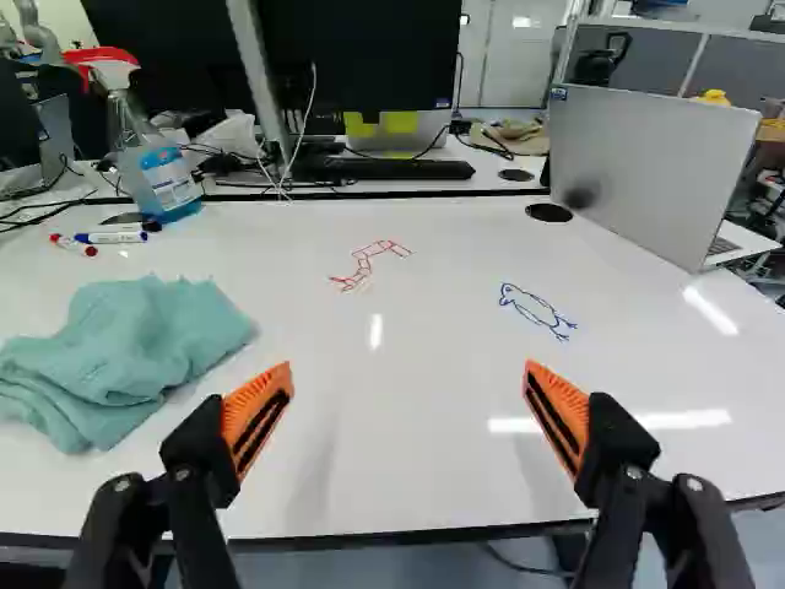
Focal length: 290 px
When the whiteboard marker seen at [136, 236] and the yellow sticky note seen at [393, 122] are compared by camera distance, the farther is the yellow sticky note.
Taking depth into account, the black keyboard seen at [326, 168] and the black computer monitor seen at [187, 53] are 0.328 meters apart.
